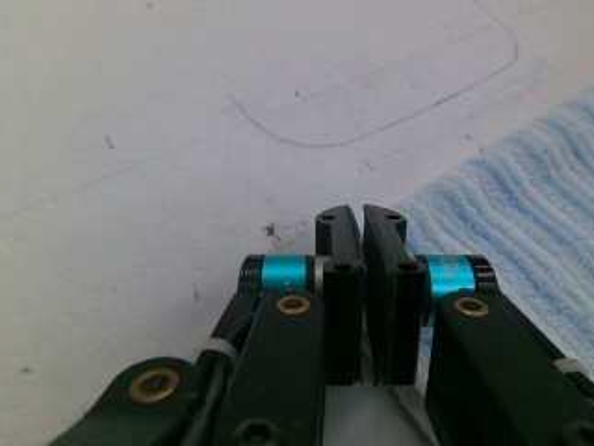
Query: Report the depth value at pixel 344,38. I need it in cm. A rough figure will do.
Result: 17 centimeters
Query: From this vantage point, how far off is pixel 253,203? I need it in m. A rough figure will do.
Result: 0.12 meters
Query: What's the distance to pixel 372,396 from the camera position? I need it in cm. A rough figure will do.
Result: 9 centimeters
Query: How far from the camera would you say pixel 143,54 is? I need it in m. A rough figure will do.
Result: 0.15 meters
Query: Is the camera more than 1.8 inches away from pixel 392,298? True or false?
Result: true
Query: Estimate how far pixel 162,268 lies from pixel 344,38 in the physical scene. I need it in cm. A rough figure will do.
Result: 12 centimeters
